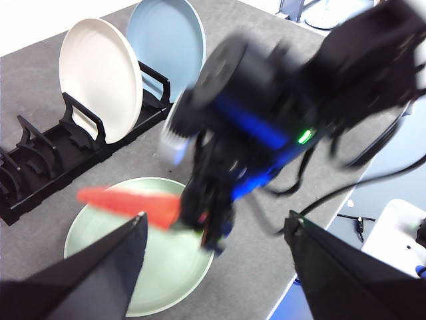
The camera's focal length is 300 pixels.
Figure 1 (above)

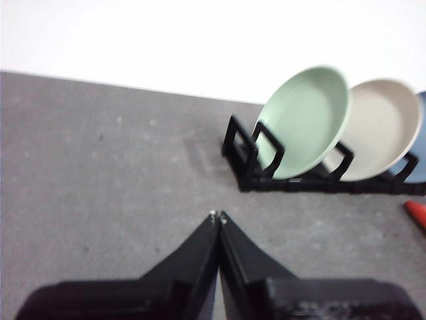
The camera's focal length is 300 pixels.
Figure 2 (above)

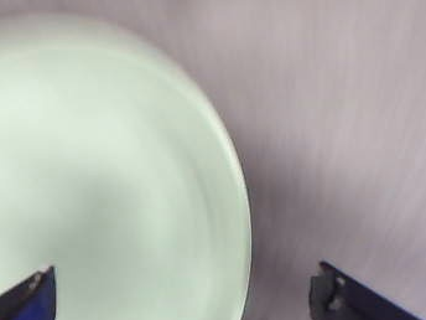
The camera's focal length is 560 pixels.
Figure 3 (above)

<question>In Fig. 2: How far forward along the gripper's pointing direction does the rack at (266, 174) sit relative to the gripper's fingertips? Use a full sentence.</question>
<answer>Moving straight along its axis, the tool tip reaches the level of the rack at (266, 174) after 0.330 m.</answer>
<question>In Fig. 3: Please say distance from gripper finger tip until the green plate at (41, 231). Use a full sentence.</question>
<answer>The green plate at (41, 231) is located 0.168 m from the end effector's fingertips.</answer>
